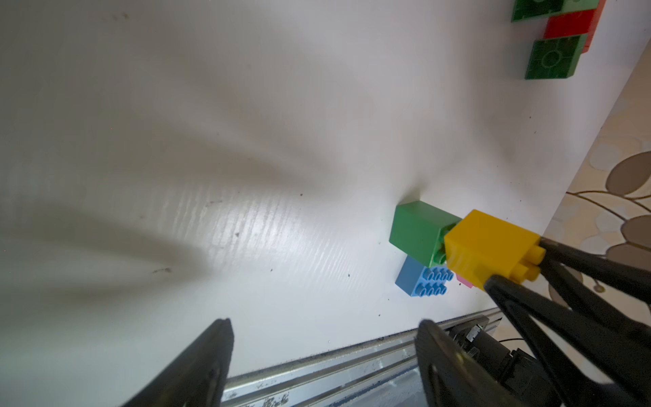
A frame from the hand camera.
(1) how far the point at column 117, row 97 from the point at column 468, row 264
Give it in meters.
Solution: ~0.194 meters.
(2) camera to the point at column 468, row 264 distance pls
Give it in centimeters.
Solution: ~15.1 centimeters.
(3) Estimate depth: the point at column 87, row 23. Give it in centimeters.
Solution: ~6.5 centimeters.
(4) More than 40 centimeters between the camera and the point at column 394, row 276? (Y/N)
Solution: N.
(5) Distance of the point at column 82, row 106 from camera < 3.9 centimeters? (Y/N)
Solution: N.
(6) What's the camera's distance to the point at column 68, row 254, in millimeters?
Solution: ~80 millimeters.
